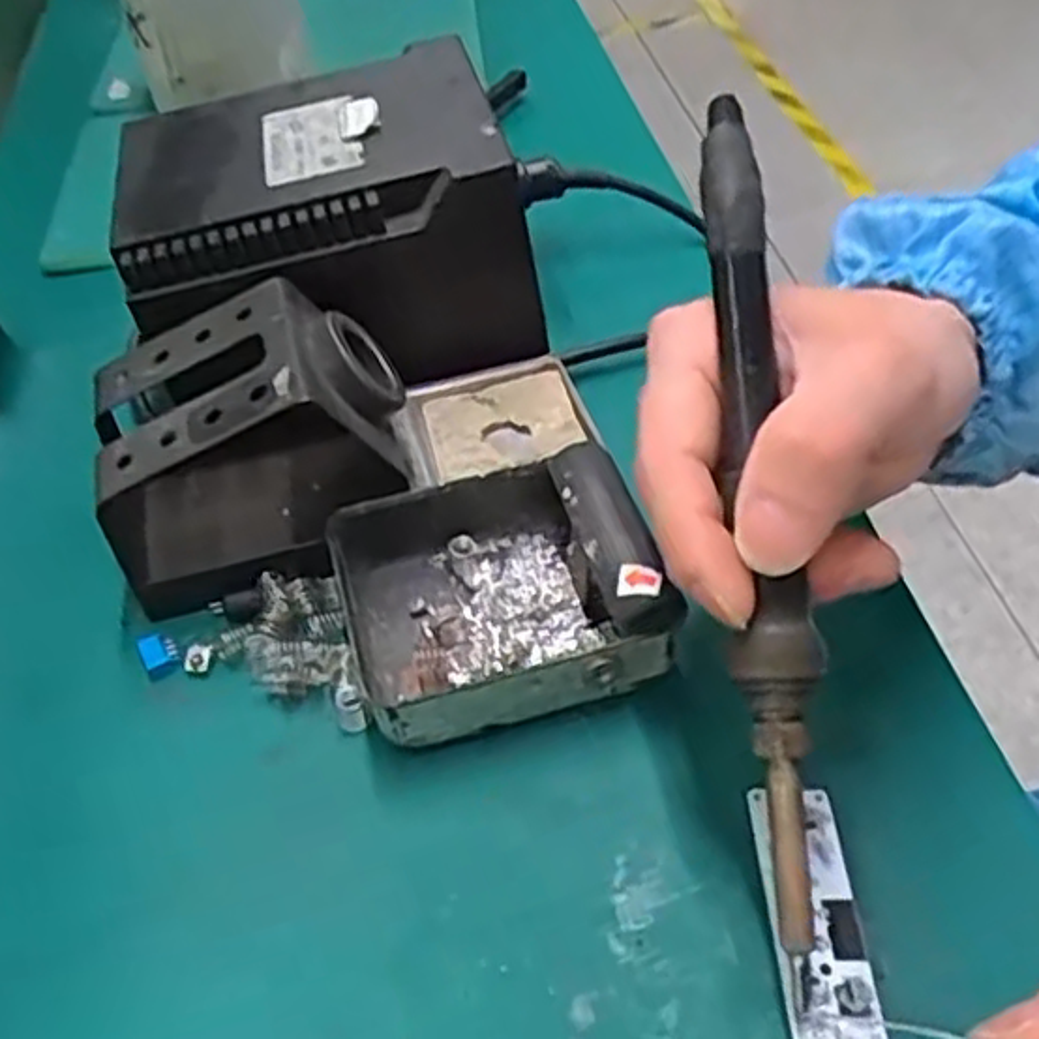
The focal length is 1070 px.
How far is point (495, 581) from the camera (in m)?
0.303
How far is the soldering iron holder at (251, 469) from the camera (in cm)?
34.8
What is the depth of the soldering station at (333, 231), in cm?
41.0
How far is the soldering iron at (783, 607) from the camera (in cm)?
24.3
